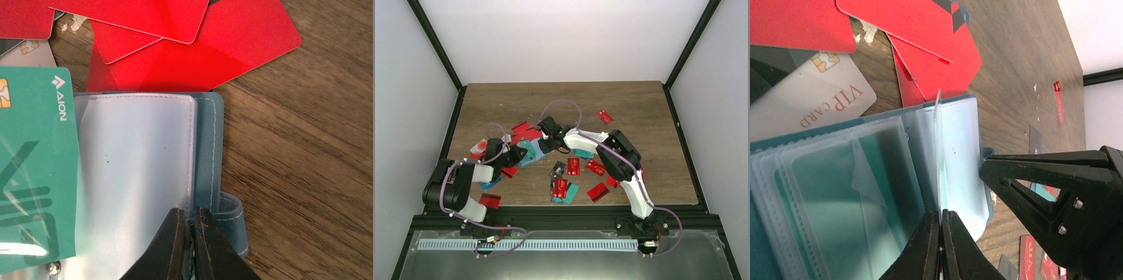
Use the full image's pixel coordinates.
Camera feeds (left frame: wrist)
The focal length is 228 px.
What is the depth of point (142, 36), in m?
0.111
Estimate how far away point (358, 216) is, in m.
0.093
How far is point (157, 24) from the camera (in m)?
0.110
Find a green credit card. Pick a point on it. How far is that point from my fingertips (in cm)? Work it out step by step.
Where the fingertips would meet: pixel (189, 222), depth ≈ 9.5 cm
Green credit card: pixel (35, 168), depth ≈ 9.3 cm
Forward = object depth - fingertip depth = 9.3 - 9.5 = -0.2 cm
Right of the fingertips ≈ -6.4 cm
Down from the fingertips ≈ -2.2 cm
Distance = √(forward² + right² + down²) = √((-0.2)² + (-6.4)² + (-2.2)²) = 6.8 cm
